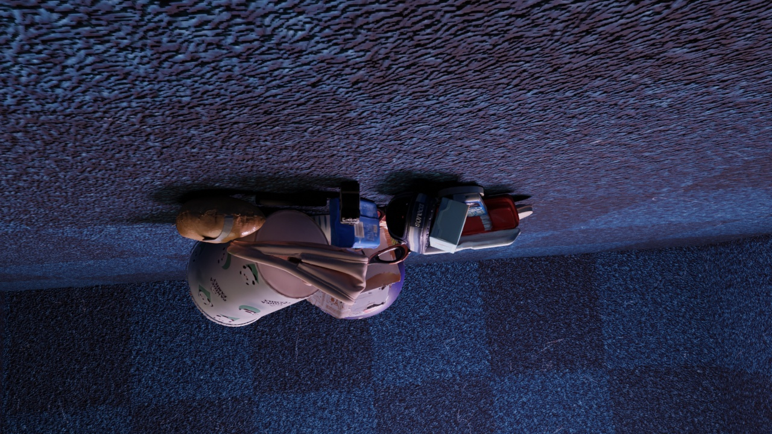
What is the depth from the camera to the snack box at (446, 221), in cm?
101.1
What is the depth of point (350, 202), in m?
0.903
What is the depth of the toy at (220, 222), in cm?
97.8
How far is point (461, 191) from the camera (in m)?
1.023
